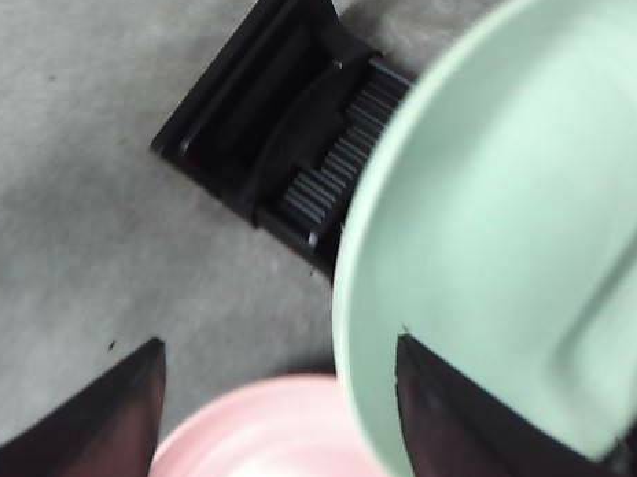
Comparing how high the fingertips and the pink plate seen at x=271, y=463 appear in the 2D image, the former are higher.
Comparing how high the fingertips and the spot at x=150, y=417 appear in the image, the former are higher.
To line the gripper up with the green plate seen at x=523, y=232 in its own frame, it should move 3.8 in to the right and 1.0 in down.
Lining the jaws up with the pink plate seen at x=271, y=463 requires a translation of 0.1 in to the left and 6.3 in down.
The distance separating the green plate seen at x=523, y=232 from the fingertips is 6.1 in.
